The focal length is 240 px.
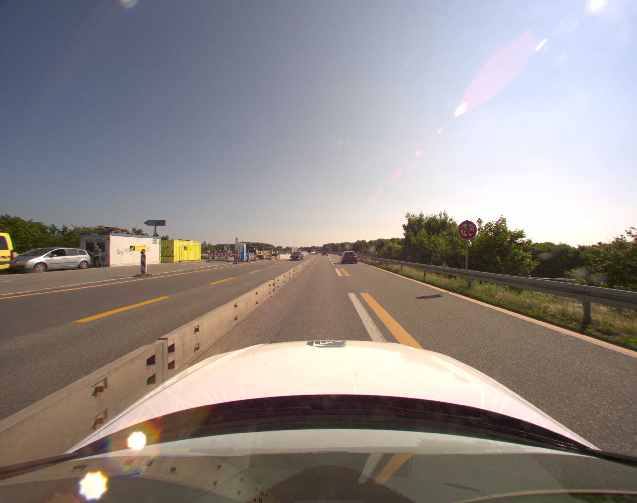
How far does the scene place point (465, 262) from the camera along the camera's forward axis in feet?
50.7

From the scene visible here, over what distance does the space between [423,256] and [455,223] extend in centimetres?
797

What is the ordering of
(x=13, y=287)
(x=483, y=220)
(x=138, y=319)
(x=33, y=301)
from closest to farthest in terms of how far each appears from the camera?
(x=138, y=319)
(x=33, y=301)
(x=13, y=287)
(x=483, y=220)

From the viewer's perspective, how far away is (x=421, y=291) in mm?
8825

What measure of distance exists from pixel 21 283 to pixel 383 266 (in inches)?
832

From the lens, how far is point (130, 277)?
495 inches

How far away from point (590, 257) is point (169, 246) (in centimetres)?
3379

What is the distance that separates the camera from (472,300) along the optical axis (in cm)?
711

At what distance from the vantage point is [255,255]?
38.5 meters

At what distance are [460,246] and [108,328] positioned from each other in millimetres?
19540

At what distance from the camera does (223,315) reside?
4.31 m

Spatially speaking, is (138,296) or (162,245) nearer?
(138,296)

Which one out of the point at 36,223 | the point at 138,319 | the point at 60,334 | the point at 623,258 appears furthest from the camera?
the point at 36,223

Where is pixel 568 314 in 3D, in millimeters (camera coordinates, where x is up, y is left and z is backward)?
(-1388, -5345, -5200)

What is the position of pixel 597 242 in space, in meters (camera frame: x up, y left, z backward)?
(0.33, -11.65, -10.12)

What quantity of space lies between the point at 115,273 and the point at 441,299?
1799 cm

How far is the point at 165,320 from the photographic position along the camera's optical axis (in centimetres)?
544

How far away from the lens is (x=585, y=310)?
16.5ft

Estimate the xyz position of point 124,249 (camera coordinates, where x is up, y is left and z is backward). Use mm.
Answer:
(75, 17387, -20942)

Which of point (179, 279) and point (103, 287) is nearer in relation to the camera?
point (103, 287)

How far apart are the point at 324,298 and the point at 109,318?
5516 millimetres

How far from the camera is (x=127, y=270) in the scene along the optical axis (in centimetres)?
1706

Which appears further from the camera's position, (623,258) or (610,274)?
(623,258)
